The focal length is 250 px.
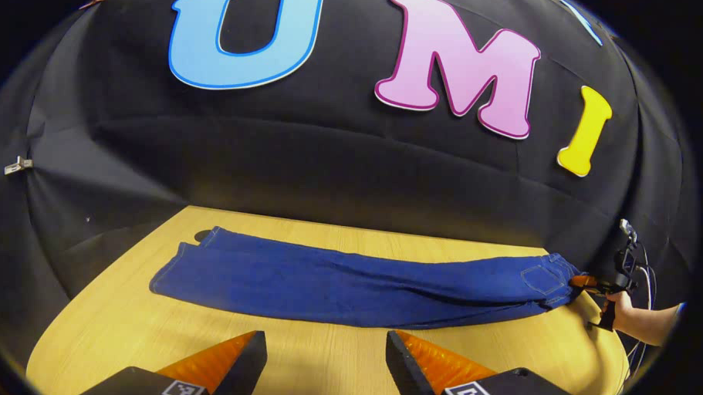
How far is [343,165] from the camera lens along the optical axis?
47.5 centimetres

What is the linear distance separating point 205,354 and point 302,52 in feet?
1.467

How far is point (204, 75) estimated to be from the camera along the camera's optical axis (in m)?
0.336

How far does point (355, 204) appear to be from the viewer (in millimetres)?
540

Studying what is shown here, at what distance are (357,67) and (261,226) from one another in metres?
0.431

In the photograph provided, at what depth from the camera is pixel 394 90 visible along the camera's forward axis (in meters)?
0.384

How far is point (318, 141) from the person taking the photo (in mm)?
441

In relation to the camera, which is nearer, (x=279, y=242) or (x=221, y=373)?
(x=221, y=373)

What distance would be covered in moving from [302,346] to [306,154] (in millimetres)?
370

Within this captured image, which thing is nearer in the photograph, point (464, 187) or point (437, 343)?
point (437, 343)

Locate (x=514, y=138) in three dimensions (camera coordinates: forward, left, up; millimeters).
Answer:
(421, -339, 148)

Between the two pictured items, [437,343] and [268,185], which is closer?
[437,343]

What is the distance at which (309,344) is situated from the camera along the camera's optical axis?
25.8 centimetres

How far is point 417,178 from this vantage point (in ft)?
1.608

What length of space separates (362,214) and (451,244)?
0.253 meters

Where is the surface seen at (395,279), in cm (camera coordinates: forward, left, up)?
(41.9, -8.2, -16.7)

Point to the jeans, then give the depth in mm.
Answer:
[346, 288], 376 mm

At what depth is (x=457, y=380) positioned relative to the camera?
0.074 m
